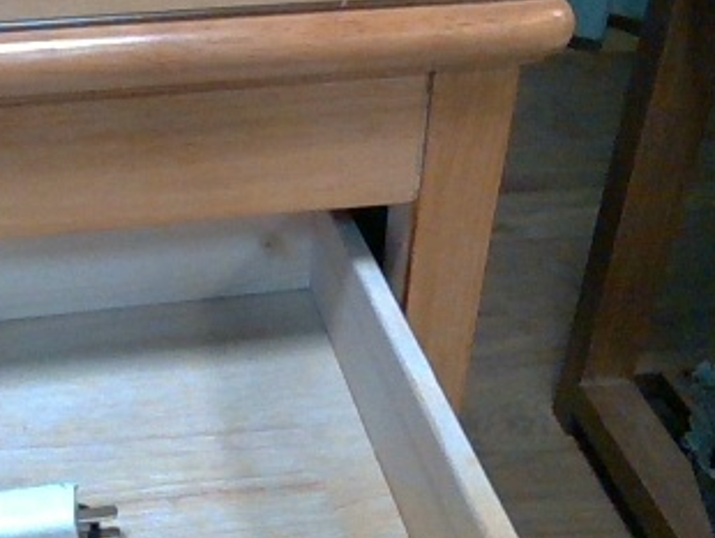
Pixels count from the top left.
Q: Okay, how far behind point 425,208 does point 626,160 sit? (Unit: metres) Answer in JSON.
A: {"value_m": 0.375}
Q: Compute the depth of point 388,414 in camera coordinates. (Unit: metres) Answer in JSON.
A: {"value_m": 0.384}
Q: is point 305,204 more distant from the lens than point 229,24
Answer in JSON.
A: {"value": true}
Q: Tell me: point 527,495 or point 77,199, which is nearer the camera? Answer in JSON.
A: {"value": "point 77,199"}
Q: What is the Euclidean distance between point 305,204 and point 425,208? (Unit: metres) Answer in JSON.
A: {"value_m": 0.053}
